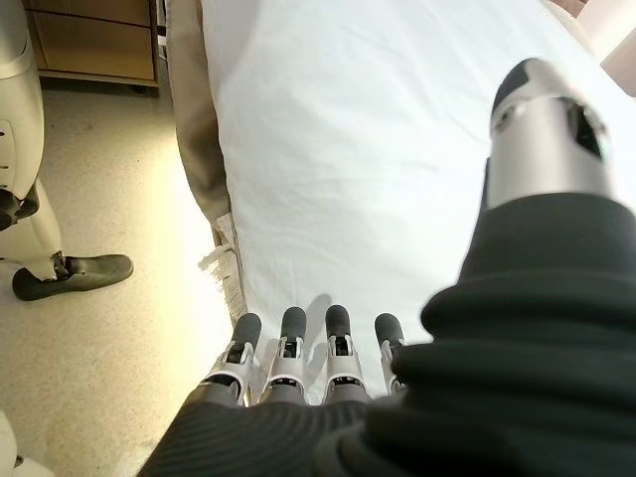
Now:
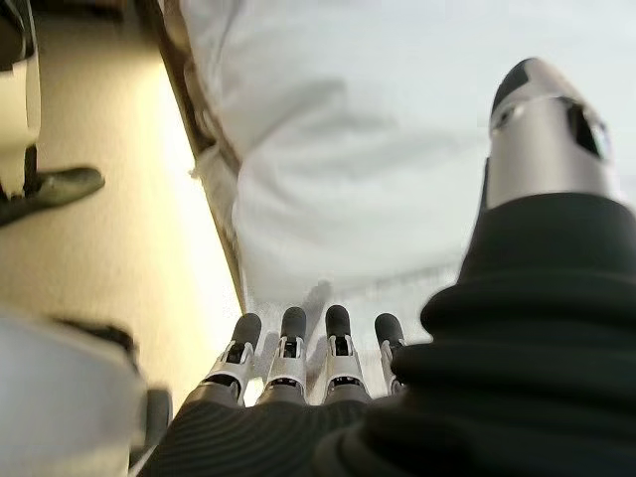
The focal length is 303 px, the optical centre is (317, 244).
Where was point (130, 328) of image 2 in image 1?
[146, 403]
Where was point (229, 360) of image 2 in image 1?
on the gripper
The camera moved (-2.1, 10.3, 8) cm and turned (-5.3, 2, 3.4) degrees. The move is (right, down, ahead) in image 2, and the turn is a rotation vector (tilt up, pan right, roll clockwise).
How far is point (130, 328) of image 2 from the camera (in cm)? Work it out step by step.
In image 1: (146, 403)
Lens distortion: small
With the camera's turn undone = (146, 403) rotated by (5.3, -2, -3.4) degrees = (149, 381)
Disparity in y = 381 - 328 = 53 px
Pixels from centre = 381 - 244 = 137 px
Depth = (focal length * move down - pixels from centre * move ahead) / disparity = (303 * 10.3 - 137 * 8) / 53 = (3120.9 - 1096) / 53 = 2024.9 / 53 = 38.2 cm
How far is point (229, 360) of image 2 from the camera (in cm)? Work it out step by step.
In image 1: it moves with the camera, so can't triangulate
Depth by eye ~ 12.3 cm
